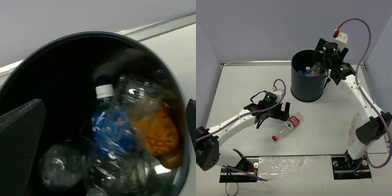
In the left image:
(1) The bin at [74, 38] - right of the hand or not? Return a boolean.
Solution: false
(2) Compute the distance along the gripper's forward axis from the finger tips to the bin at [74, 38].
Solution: about 13.8 cm
